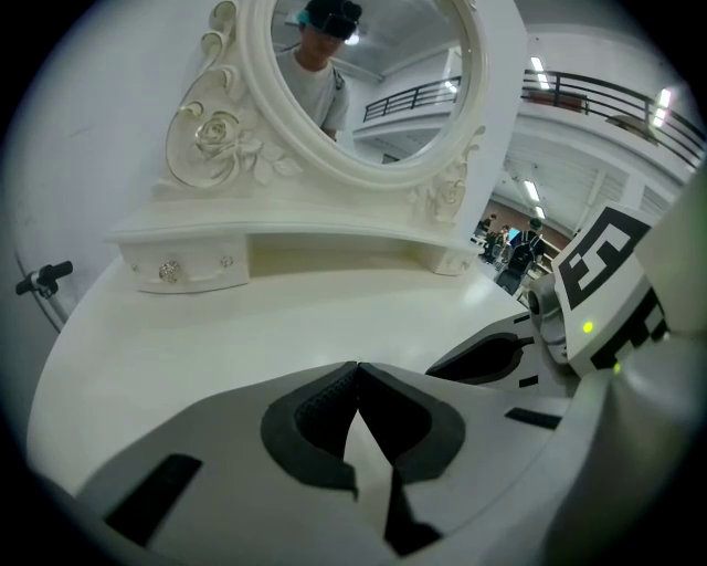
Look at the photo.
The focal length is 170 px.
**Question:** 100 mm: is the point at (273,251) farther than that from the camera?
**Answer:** Yep

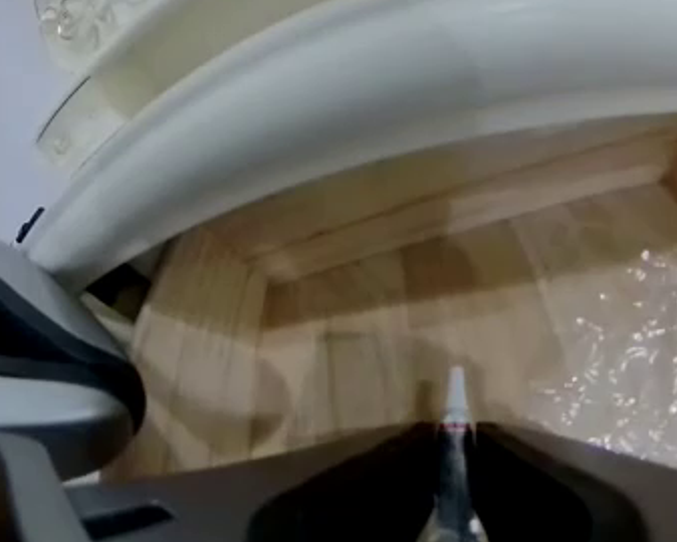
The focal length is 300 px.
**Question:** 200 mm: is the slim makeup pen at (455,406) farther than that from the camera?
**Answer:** Nope

